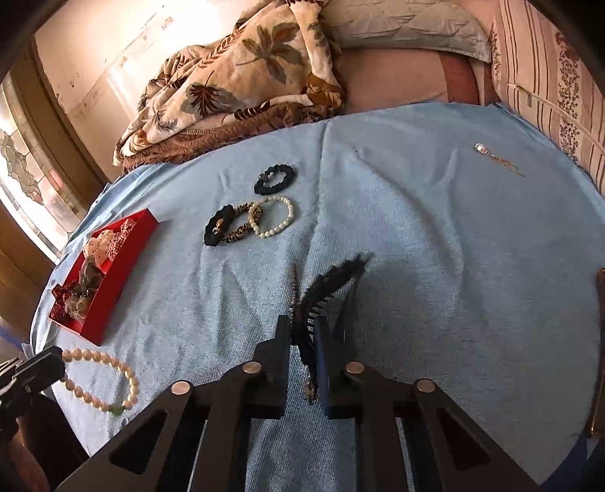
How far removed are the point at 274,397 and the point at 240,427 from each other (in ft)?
0.062

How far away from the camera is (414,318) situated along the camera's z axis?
14.1 cm

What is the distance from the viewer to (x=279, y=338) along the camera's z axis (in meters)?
0.103

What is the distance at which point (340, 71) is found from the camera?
0.368 metres

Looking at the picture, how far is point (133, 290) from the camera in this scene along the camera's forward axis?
0.845 ft

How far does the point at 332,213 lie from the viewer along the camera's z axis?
23.3 cm

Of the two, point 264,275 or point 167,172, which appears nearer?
point 264,275

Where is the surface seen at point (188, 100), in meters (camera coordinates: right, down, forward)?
(-0.256, -0.375, 0.400)

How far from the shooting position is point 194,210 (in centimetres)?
33.1

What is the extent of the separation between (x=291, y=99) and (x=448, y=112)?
33.0 cm

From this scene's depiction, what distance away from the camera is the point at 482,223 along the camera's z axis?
6.39 inches

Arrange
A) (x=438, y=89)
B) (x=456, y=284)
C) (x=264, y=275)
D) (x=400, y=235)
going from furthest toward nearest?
(x=438, y=89), (x=264, y=275), (x=400, y=235), (x=456, y=284)

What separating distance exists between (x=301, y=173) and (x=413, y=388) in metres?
0.285

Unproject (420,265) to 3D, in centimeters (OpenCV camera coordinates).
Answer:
(9.4, 0.3, 16.3)

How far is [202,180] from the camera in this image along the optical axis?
39.6 centimetres

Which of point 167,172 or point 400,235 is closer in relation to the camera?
point 400,235

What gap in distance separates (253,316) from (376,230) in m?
0.130
